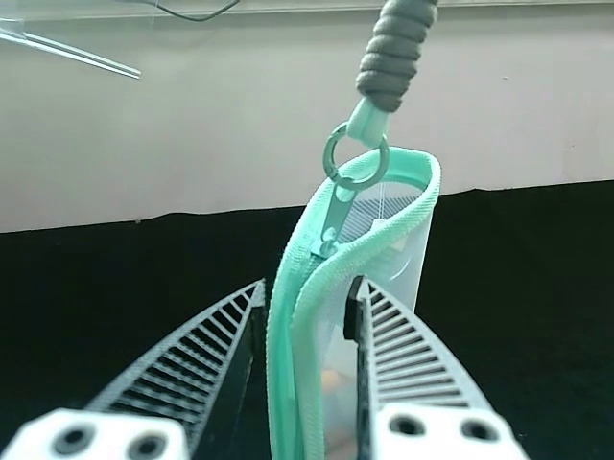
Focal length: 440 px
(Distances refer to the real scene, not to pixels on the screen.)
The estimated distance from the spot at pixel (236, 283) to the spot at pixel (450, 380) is 36 centimetres.
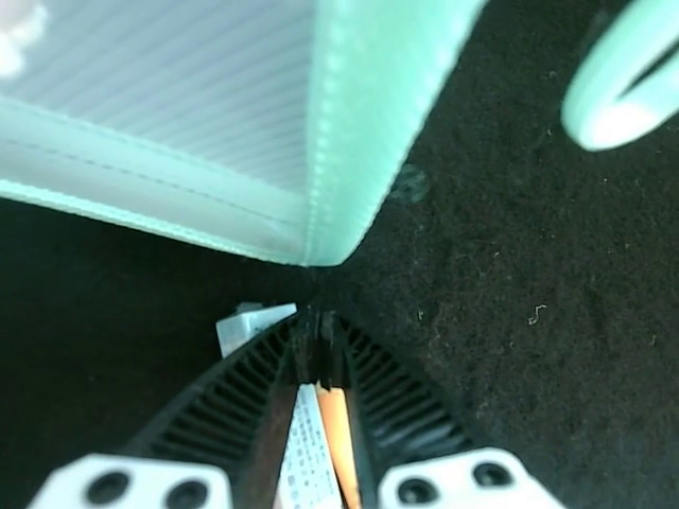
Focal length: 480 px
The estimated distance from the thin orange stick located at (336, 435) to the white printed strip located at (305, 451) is 1 centimetre.
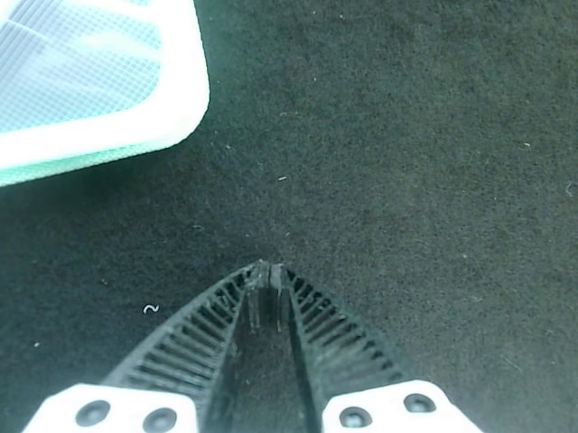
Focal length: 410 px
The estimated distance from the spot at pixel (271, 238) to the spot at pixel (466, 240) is 8 centimetres.
